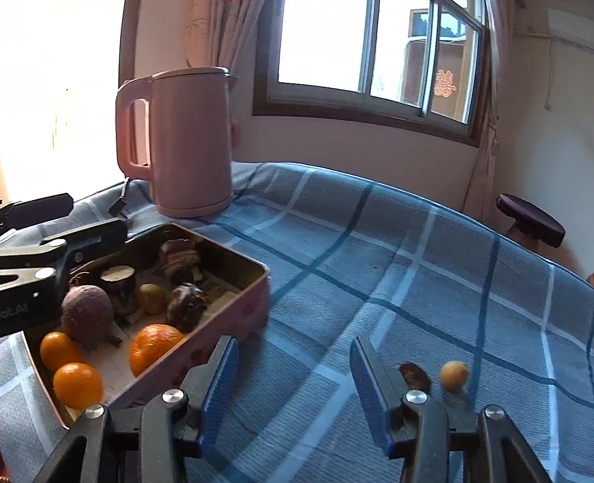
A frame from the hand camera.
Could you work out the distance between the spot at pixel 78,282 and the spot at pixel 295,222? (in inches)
11.7 inches
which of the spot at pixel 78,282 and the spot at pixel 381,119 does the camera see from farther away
the spot at pixel 381,119
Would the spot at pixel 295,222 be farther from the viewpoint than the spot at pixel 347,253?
yes
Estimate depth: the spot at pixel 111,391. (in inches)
6.0 inches
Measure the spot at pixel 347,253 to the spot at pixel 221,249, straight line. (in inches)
6.5 inches
